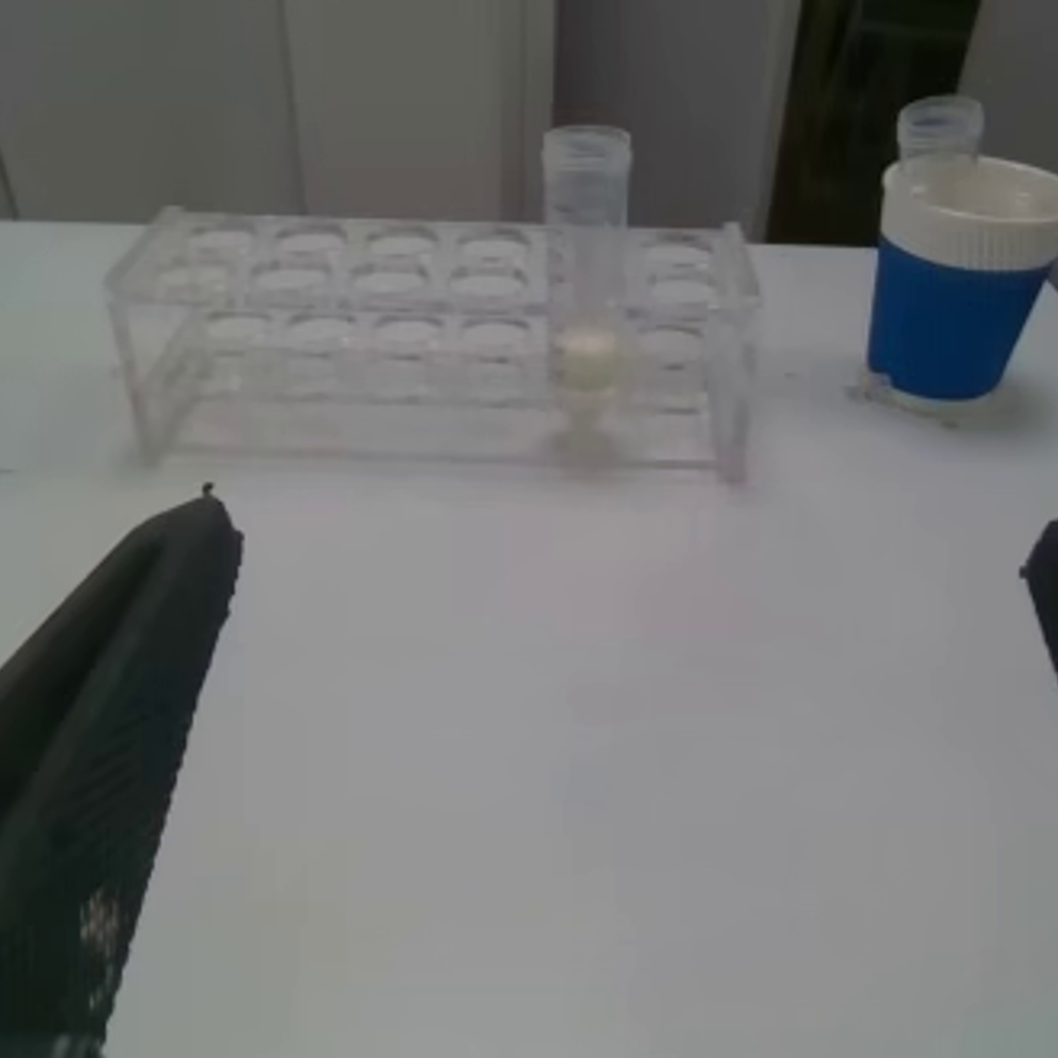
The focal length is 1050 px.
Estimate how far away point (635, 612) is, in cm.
35.1
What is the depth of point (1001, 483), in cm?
41.3
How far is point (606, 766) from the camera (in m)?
0.301
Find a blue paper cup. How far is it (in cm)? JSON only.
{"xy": [979, 226], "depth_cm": 39.4}
